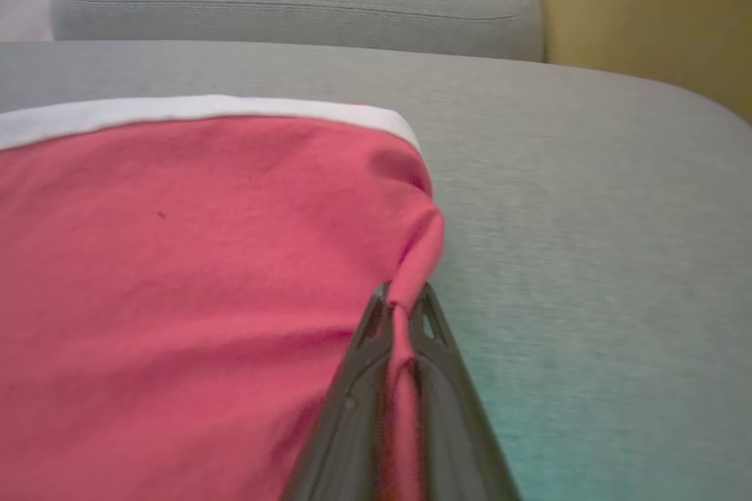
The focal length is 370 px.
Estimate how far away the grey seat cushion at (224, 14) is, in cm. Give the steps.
Real size ≈ 53.1 cm
Opposite edges: (53, 14), (539, 14)
Size in the image = 539 - 53 = 486 px
Depth = focal length × real size / size in the image = 370 × 53.1 / 486 = 40.4 cm
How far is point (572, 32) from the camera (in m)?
0.387
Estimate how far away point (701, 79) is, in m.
0.343
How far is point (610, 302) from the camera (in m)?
0.161
